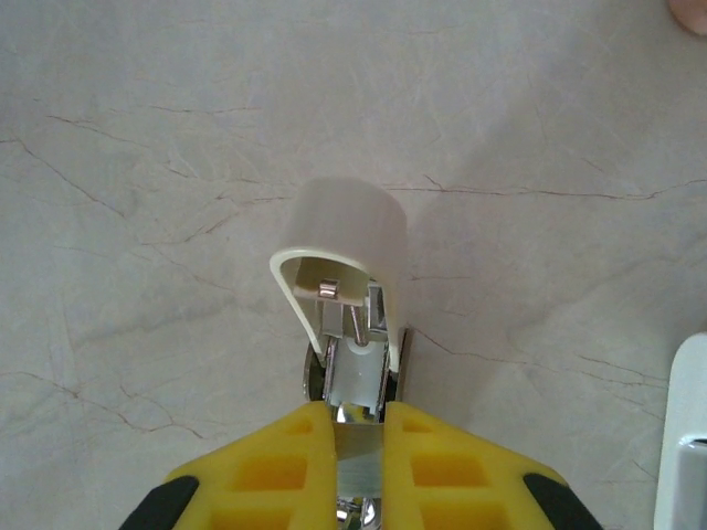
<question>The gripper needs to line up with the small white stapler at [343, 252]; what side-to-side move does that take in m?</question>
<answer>left 0.002 meters</answer>
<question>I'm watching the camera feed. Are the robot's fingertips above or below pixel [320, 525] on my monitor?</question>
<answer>above</answer>
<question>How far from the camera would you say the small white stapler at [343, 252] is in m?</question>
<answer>approximately 0.066 meters</answer>
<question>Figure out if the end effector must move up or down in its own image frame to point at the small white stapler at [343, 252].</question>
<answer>up</answer>
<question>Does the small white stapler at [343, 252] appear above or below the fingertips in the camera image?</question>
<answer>above</answer>
